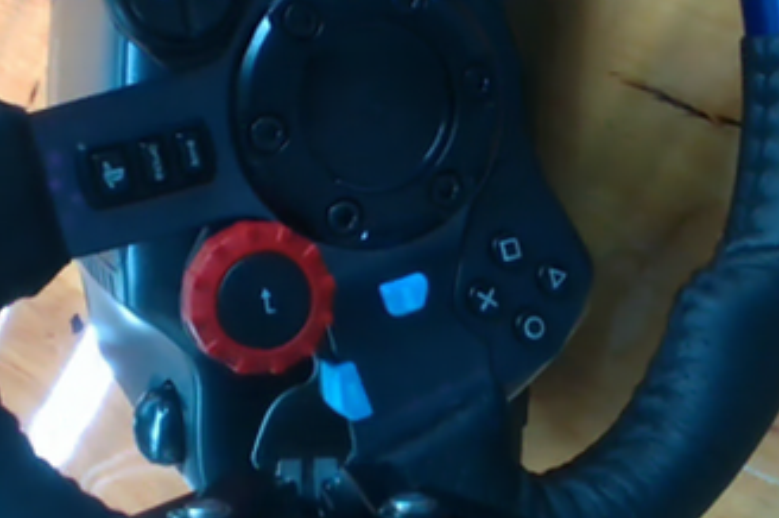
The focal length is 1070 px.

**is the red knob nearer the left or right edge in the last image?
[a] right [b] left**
[b]

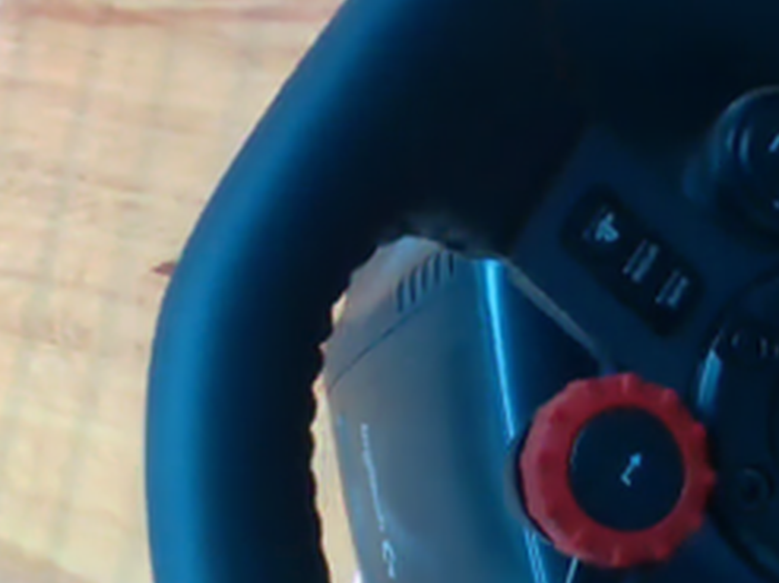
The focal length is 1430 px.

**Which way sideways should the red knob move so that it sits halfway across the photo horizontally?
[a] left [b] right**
[a]

